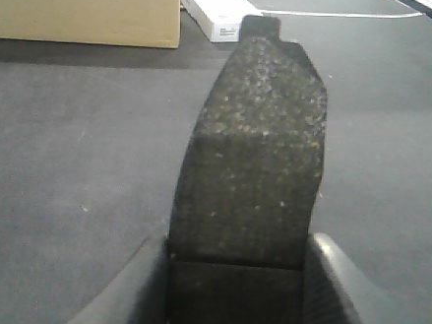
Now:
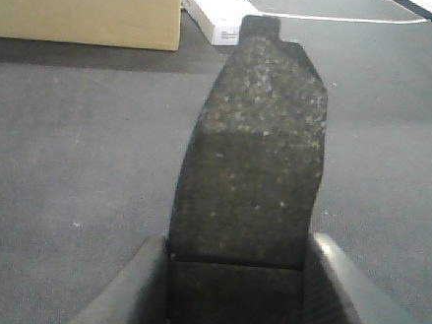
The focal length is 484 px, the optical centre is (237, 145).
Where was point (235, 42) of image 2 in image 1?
[234, 39]
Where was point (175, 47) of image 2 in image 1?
[176, 45]
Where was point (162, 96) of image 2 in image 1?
[164, 90]
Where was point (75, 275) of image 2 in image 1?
[85, 254]
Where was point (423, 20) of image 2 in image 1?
[418, 13]
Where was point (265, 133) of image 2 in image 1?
moved
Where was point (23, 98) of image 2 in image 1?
[31, 96]
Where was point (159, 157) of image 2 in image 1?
[162, 147]
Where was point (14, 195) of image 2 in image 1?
[26, 184]
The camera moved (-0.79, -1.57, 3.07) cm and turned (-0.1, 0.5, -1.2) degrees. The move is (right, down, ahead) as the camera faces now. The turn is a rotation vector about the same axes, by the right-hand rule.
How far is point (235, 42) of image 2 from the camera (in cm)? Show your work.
Same point in image 1: (234, 39)
Lens distortion: small
Without the rotation = (234, 39) rotated by (0.1, -0.5, 1.2) degrees = (232, 38)
Parallax in y = 38 - 42 = -4 px, too small to triangulate
Depth: about 103.4 cm
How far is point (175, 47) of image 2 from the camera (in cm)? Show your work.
Same point in image 1: (176, 45)
Lens distortion: small
Without the rotation = (176, 45) rotated by (0.1, -0.5, 1.2) degrees = (174, 43)
Parallax in y = 43 - 47 = -4 px, too small to triangulate
Depth: about 96.5 cm
